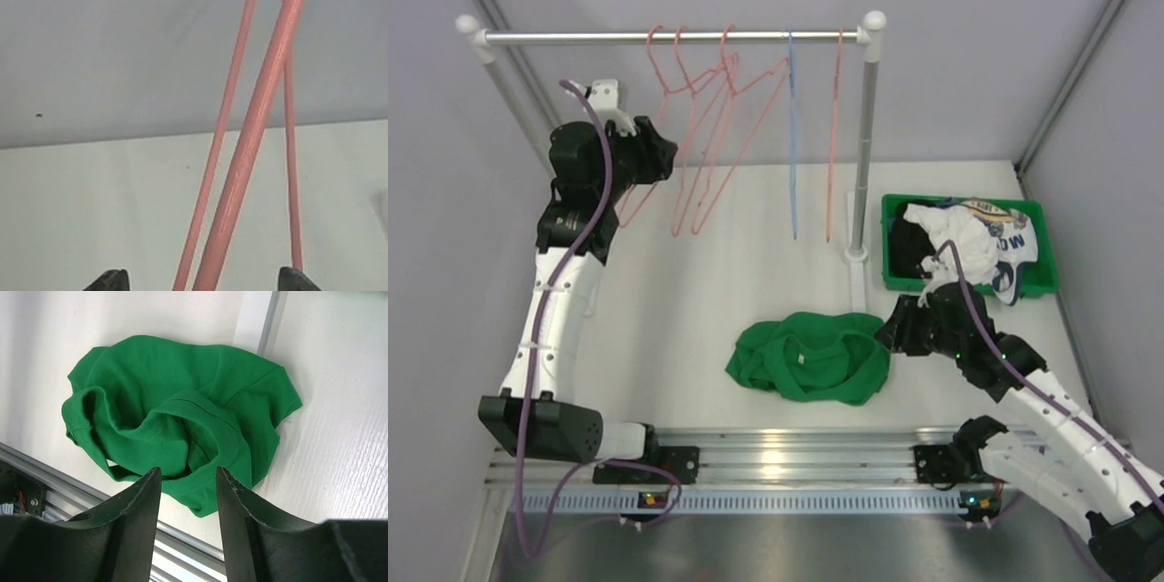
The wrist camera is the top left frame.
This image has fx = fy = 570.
Query: The spot at pixel (358,192) is how far from the camera?
Result: Its depth is about 671 millimeters.
Query: Please tell me the depth of the spot at pixel (88,182) as seen from the camera.
Result: Depth: 614 millimeters.
Query: Determine whether the spot at pixel (90,41) or the spot at pixel (141,107) is closer to the camera.
Result: That's the spot at pixel (90,41).
Query: Tell me the distance from the camera to the spot at pixel (295,238).
Result: Estimated at 603 millimeters.
Query: I want to know how far the spot at pixel (224,61) is from the camera.
Result: It's about 604 millimeters away.
Query: I'd like the distance from the camera to the spot at pixel (148,153).
Result: 651 millimeters from the camera.
Query: Using depth, how far is the spot at pixel (141,107) from the spot at pixel (148,153)?
Result: Around 55 millimeters, point to point.
